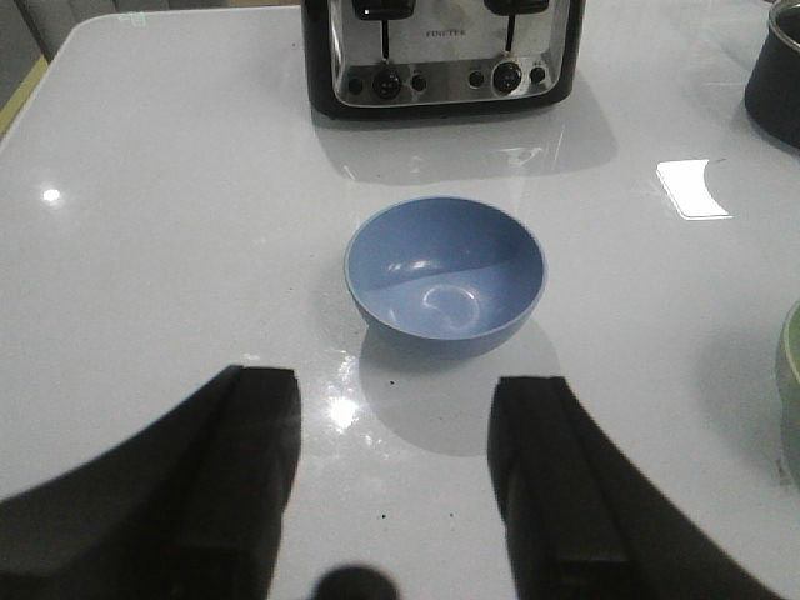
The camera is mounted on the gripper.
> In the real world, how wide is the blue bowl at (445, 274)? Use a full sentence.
The physical width of the blue bowl at (445, 274) comes out to 13.0 cm.
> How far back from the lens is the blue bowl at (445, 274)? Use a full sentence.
From the viewpoint of this photo, the blue bowl at (445, 274) is 46.3 cm away.
